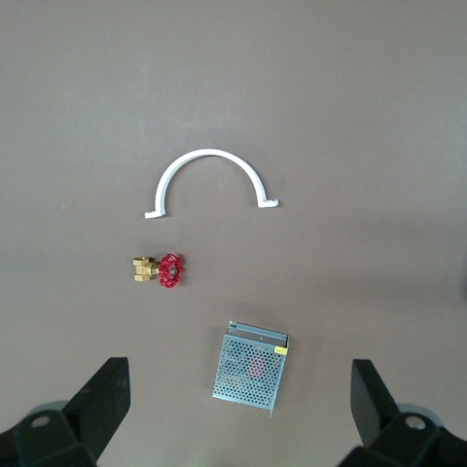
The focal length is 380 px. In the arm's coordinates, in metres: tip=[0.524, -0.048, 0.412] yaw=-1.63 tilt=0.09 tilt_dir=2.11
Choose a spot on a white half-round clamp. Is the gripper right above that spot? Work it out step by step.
White half-round clamp: at (160, 197)
Spot straight below the gripper: (277, 240)
Error right in the image: about -0.172 m
Error up in the image: about 0.069 m
Image right, in the arm's axes = (cos(yaw), sin(yaw)) = (cos(-1.63), sin(-1.63)) = (-0.059, -0.998)
Image up, in the arm's axes = (-sin(yaw), cos(yaw)) = (0.998, -0.059)
Move = error right * image right + error up * image up = -0.172 * (-0.059, -0.998) + 0.069 * (0.998, -0.059) = (0.079, 0.168) m
New position = tip + move = (0.524, -0.048) + (0.079, 0.168) = (0.603, 0.120) m
Length of the move = sqrt(0.079^2 + 0.168^2) = 0.186 m
Lined up (within 0.02 m)? 0.186 >= 0.02, so no
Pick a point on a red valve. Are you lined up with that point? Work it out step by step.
Red valve: at (170, 265)
Spot straight below the gripper: (277, 240)
Error right in the image: about -0.159 m
Error up in the image: about -0.032 m
Image right, in the arm's axes = (cos(yaw), sin(yaw)) = (cos(-1.63), sin(-1.63)) = (-0.059, -0.998)
Image up, in the arm's axes = (-sin(yaw), cos(yaw)) = (0.998, -0.059)
Move = error right * image right + error up * image up = -0.159 * (-0.059, -0.998) + (-0.032) * (0.998, -0.059) = (-0.023, 0.161) m
New position = tip + move = (0.524, -0.048) + (-0.023, 0.161) = (0.501, 0.113) m
Length of the move = sqrt((-0.023)^2 + 0.161^2) = 0.163 m
Lined up (within 0.02 m)? 0.163 >= 0.02, so no
